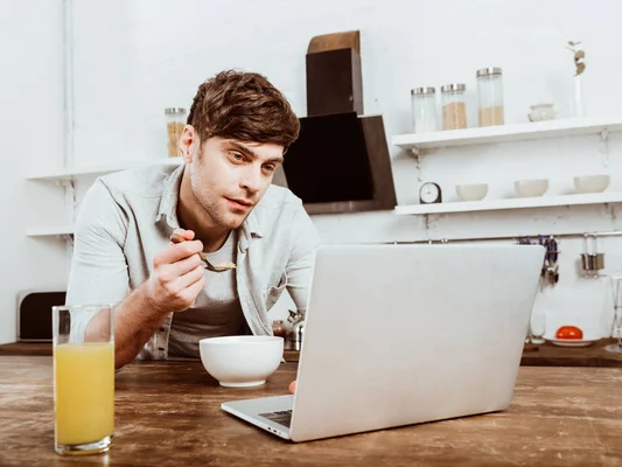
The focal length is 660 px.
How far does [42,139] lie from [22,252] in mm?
700

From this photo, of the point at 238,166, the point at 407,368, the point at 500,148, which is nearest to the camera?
the point at 407,368

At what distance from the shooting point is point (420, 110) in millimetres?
3128

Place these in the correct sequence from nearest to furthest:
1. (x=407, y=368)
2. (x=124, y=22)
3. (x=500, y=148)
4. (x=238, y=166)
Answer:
(x=407, y=368) < (x=238, y=166) < (x=500, y=148) < (x=124, y=22)

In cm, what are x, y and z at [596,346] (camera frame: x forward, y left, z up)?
(275, -120, -47)

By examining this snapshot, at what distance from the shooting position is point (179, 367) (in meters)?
1.47

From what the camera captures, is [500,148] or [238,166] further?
[500,148]

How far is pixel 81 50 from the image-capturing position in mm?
4039

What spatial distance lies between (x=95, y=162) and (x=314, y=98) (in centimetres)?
151

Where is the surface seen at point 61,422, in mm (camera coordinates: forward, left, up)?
(776, 295, -222)

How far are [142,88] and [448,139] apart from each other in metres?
1.90

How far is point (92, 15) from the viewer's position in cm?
402

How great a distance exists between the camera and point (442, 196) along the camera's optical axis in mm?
3307

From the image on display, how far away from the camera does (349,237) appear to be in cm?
344

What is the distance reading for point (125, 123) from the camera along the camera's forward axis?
3.93 metres

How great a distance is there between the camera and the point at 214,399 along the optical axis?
1.07 m

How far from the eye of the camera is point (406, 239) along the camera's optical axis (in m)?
3.34

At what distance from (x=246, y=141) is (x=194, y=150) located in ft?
0.71

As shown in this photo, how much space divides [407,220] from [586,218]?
840 millimetres

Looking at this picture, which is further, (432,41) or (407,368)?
(432,41)

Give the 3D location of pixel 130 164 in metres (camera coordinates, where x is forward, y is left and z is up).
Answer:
(3.55, 0.98, 0.37)

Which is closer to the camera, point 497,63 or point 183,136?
point 183,136

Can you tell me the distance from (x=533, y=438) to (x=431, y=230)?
8.29 ft
